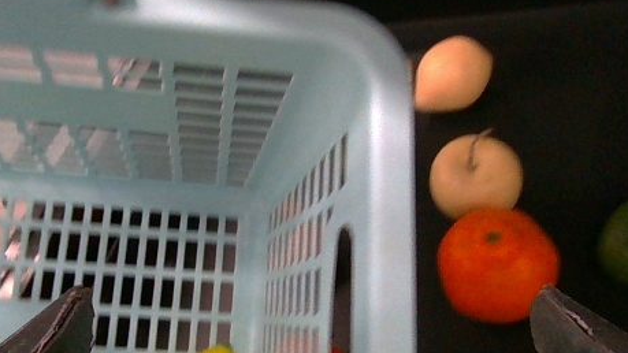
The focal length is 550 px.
> Test item: indicate whether the basket at pixel (x=162, y=151) is located left or right of the gripper.
Left
> How much reach is still needed along the approach axis to get level with the basket at pixel (x=162, y=151)?
227 mm
